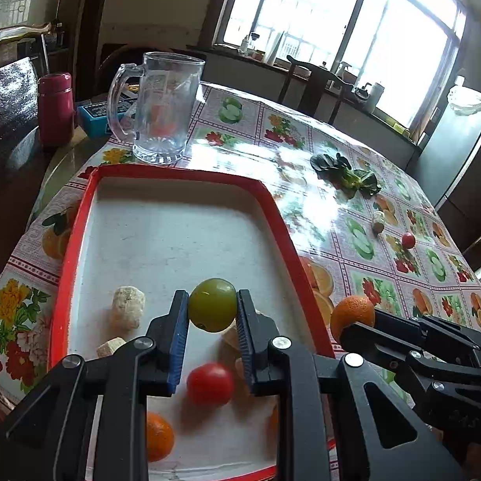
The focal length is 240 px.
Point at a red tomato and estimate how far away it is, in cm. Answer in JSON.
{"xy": [211, 381], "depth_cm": 13.4}
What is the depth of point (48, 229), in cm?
20.8
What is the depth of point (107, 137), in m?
0.350
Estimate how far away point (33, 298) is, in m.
0.160
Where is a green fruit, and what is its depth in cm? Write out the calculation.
Pixel: (213, 298)
Edge pixels: (212, 278), (212, 332)
Size in pixels = 332 - 278 = 54 px
True size: about 2.7 cm
Distance from the camera = focal length * true size / size in pixels = 240 * 2.7 / 54 = 12.0 cm
